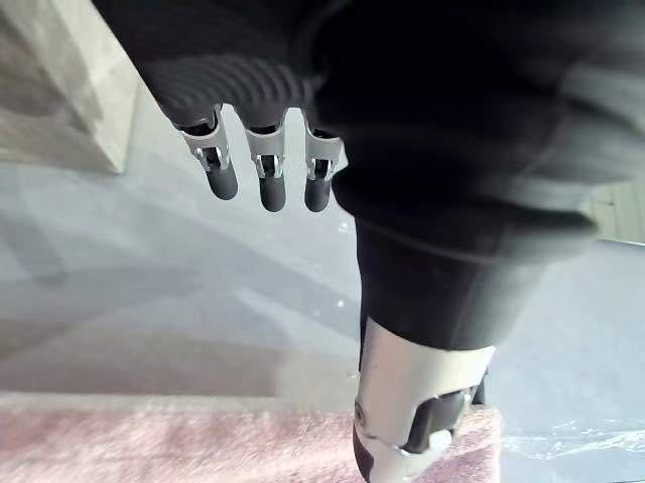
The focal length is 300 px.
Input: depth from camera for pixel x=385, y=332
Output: 0.075 m.
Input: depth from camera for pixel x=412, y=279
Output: 0.063 m.
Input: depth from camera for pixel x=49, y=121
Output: 0.165 m.
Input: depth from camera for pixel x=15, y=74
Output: 0.141 m.
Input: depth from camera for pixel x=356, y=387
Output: 0.208 m.
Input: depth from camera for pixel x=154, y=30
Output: 0.061 m.
